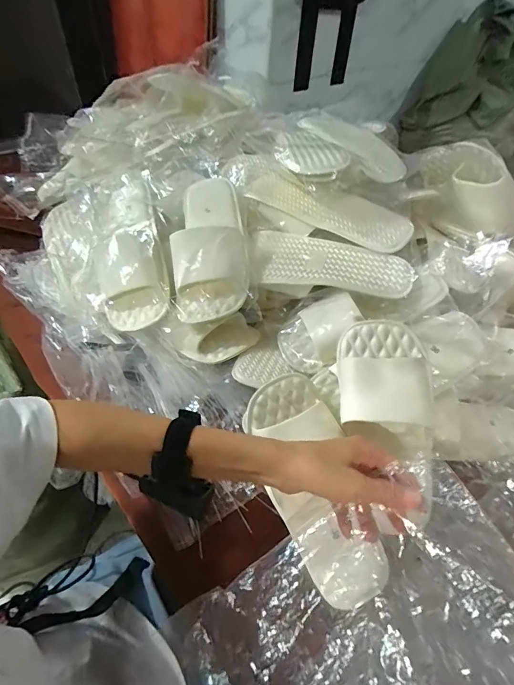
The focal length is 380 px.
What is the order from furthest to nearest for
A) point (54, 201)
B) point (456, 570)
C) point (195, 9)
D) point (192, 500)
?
point (195, 9), point (54, 201), point (192, 500), point (456, 570)

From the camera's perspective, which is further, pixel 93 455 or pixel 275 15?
pixel 275 15

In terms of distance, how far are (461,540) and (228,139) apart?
2.433ft

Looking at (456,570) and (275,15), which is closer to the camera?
(456,570)

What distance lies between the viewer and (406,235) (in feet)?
1.822

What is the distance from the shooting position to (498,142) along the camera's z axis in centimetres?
218.3

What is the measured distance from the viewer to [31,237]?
82.7 centimetres

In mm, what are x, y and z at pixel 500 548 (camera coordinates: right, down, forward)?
(193, 163, 300)

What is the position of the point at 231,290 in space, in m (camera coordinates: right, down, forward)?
(-0.037, -0.074, 0.541)

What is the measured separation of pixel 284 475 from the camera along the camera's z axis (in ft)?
1.030

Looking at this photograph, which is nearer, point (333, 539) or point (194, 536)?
point (333, 539)

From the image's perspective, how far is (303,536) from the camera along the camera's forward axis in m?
0.352

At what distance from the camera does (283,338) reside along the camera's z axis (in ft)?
1.743

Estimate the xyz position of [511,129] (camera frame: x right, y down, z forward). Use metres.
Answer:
(1.458, -1.223, 2.174)

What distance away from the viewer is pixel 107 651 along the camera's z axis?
0.446 m

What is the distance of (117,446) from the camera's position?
327 mm

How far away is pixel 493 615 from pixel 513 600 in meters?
0.021

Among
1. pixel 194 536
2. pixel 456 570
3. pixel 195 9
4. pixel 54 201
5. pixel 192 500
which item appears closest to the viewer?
pixel 456 570

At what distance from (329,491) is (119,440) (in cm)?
18.2

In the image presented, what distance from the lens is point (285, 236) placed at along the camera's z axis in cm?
58.8

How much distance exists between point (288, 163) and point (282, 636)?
55.8 cm

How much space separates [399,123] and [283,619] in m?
2.383

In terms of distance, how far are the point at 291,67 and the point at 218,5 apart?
373 millimetres
